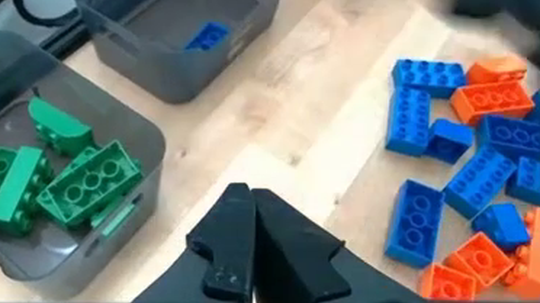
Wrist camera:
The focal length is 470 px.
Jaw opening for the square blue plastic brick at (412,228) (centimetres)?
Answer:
3.6
